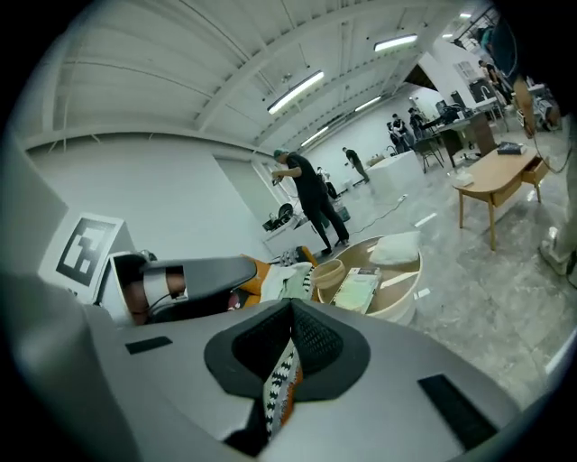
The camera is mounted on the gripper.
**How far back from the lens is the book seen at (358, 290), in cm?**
Looks like 55.1 cm.

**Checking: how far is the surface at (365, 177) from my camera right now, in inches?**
Somewhere near 166.5 in.

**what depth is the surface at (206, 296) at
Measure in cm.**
9.4 cm.

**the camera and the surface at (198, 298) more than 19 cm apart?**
nope

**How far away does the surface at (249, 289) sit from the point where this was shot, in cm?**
It's about 115.6 cm away.

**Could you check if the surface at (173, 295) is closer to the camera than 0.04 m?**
nope

